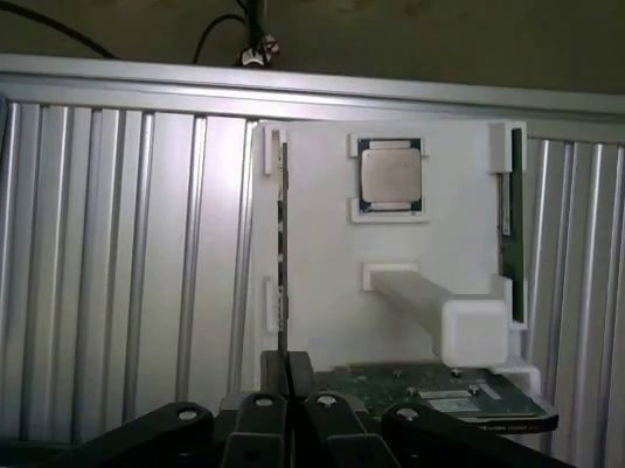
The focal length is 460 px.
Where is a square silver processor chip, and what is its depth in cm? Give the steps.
Pixel: (390, 163)
Edge pixels: (391, 141), (391, 209)
Size in pixels = 209 − 141 = 68 px
Physical size ≈ 4.8 cm
Distance from the camera = focal length × physical size ÷ size in pixels = 460 × 4.8 ÷ 68 = 32.5 cm
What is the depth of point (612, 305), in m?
0.339
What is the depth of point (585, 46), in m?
1.188
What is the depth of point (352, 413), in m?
0.103
